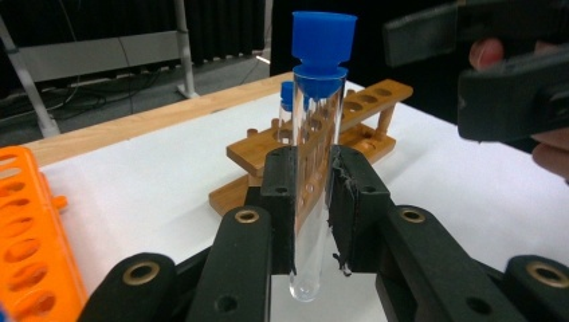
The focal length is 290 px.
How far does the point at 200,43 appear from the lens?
2.185 meters

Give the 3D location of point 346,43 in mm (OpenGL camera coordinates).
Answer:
(14, 26, -65)

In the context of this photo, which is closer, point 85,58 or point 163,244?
point 163,244

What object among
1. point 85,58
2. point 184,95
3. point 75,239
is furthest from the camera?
point 184,95

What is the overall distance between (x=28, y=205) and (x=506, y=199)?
448 millimetres

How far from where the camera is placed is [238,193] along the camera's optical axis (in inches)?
10.78

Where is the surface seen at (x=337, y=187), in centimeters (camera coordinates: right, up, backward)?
(1.6, -0.8, -8.6)

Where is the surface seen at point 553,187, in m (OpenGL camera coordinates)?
(0.329, -0.032, -0.351)

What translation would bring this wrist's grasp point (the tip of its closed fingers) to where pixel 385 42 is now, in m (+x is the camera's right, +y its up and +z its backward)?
(0.052, 0.080, -0.066)

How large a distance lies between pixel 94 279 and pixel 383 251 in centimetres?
22.4

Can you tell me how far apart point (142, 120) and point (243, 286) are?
44.3 centimetres

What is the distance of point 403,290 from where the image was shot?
0.069 m

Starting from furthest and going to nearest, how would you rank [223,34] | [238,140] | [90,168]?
[223,34], [238,140], [90,168]

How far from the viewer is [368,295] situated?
0.220 m

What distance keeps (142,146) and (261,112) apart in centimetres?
17.5

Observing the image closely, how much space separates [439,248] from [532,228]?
12.71 inches

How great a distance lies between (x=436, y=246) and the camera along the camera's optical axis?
6.1 centimetres

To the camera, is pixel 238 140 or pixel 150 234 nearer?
pixel 150 234

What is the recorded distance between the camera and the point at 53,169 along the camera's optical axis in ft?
0.997

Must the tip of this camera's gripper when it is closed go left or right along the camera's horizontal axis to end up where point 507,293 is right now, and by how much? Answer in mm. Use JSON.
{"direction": "right", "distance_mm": 35}

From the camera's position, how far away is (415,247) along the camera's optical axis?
2.39 inches

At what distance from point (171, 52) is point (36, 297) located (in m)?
1.712

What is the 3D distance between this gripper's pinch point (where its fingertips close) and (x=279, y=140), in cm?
12.1

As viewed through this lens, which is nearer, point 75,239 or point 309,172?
point 309,172

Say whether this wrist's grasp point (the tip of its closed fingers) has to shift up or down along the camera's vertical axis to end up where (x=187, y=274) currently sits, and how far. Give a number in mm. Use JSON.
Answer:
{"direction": "down", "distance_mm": 19}

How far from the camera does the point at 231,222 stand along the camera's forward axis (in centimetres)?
6.9

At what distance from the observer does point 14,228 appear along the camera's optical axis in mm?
188
